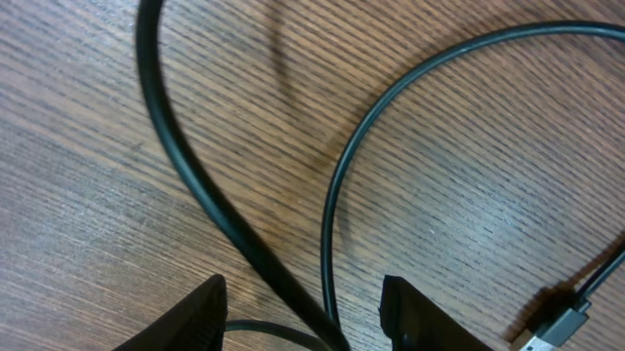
> how far between the surface at 542,316 and the surface at 62,224
Reply in plain English.
Approximately 7.2 inches.
> Work out how far the surface at 59,32 is from the camera's viewpoint. Reply in plain English.
Depth: 3.5 inches.
> Give the depth of the surface at 110,19 relative to the camera. Reply in plain English.
3.5 inches from the camera.
